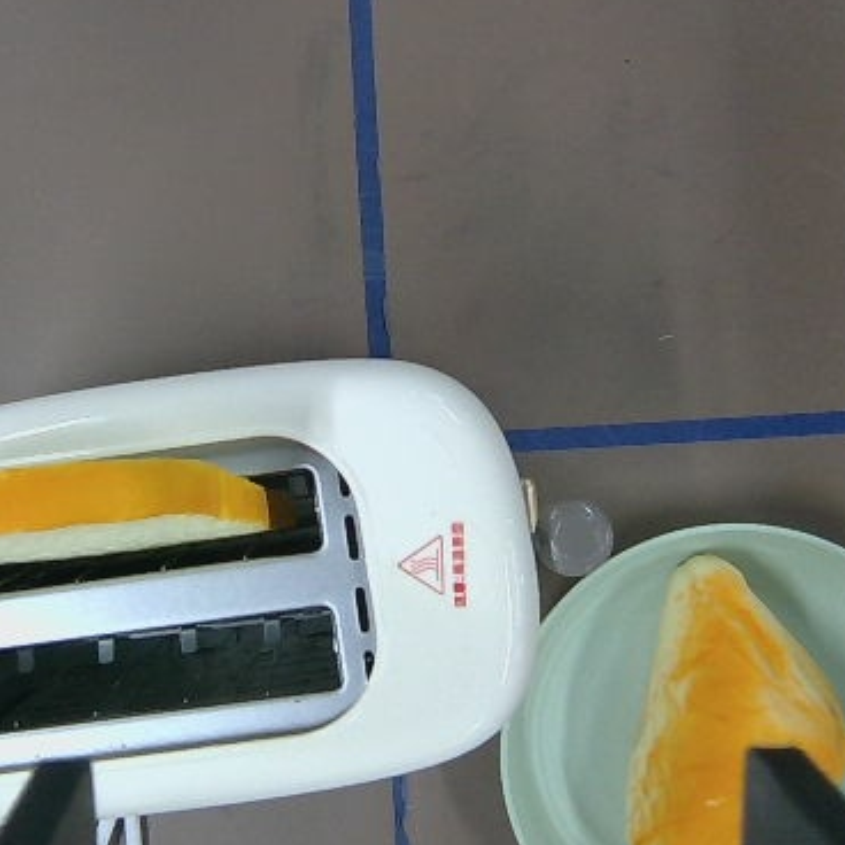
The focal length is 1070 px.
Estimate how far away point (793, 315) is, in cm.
47.2
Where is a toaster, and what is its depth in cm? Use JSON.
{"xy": [345, 644], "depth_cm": 32.0}
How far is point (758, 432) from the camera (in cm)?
47.5
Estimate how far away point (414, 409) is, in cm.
31.9
